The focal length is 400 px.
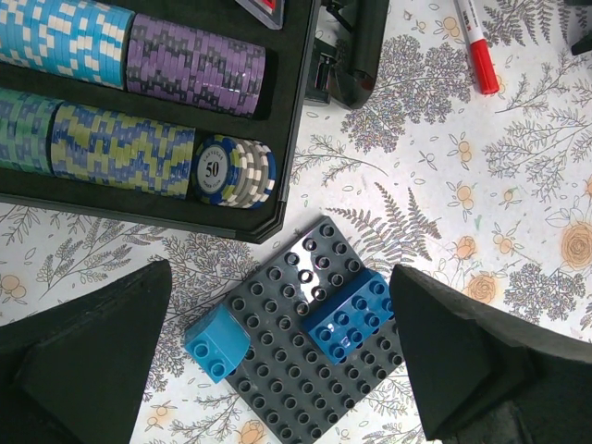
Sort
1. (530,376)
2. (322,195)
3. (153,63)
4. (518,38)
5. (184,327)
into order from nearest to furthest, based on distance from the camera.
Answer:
(530,376), (153,63), (184,327), (322,195), (518,38)

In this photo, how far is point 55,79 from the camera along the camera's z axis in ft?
0.648

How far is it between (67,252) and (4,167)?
2.91 inches

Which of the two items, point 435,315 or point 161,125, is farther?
point 161,125

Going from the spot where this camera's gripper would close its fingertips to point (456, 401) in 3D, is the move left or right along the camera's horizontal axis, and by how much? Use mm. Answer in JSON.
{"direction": "right", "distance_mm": 45}

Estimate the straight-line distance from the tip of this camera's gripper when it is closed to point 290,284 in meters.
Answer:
0.133

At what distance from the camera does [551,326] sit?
35.4 cm

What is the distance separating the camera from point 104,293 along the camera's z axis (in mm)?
105

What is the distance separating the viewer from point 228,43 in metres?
0.207

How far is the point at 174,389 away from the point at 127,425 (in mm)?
174

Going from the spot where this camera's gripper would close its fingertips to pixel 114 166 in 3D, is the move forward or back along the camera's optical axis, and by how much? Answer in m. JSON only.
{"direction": "forward", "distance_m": 0.047}

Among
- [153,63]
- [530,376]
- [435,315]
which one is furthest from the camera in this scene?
[153,63]

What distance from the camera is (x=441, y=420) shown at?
10.3 cm

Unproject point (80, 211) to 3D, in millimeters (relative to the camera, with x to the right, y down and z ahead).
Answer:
(-114, -6, 205)

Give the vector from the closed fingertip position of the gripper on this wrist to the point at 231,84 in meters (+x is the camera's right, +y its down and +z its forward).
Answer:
(-0.027, -0.092, 0.059)

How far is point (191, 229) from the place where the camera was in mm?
221

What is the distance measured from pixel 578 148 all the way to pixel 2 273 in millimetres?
454

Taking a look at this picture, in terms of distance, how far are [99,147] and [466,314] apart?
17.7cm

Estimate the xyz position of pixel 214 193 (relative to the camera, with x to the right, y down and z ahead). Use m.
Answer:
(-0.046, -0.016, 0.224)

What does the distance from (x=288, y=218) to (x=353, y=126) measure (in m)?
0.084

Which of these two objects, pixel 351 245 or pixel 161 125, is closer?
pixel 161 125

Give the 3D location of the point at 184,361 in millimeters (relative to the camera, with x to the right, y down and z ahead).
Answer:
(-78, 97, 273)

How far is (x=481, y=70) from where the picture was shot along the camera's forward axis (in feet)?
1.023

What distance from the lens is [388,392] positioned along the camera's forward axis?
1.036 feet

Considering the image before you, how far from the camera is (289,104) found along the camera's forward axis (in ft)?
0.758

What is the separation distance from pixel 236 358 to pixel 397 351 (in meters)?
0.130

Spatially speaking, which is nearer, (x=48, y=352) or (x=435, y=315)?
(x=48, y=352)
